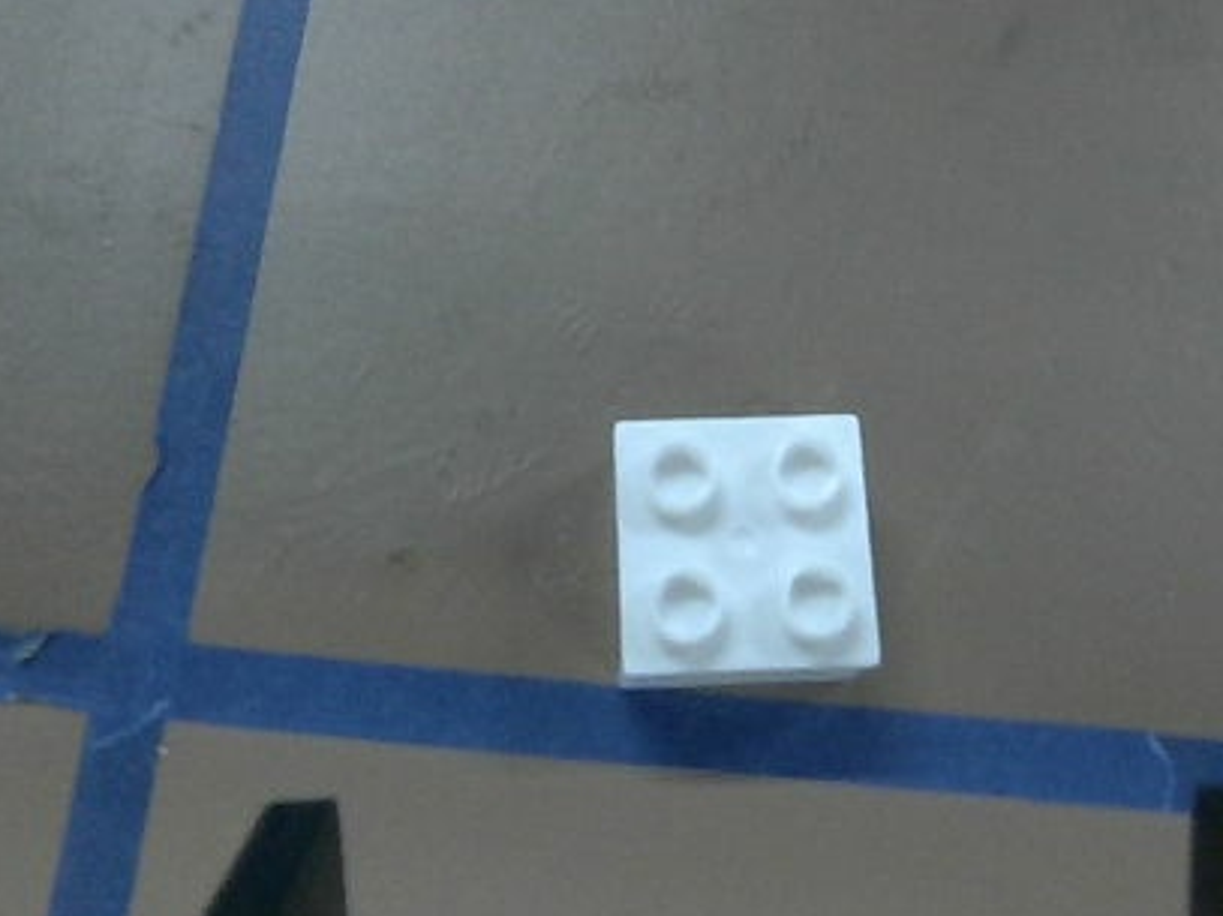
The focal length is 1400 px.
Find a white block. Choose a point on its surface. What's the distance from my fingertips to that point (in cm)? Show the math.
Where the fingertips would meet: pixel (757, 830), depth ≈ 16.0 cm
White block: pixel (746, 581), depth ≈ 17.2 cm
Ahead = object depth - fingertip depth = 17.2 - 16.0 = 1.2 cm
Right of the fingertips ≈ -0.1 cm
Down from the fingertips ≈ -2.6 cm
Distance = √(ahead² + right² + down²) = √(1.2² + (-0.1)² + (-2.6)²) = 2.9 cm
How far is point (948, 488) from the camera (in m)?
0.197
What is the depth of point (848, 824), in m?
0.182
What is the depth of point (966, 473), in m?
0.197
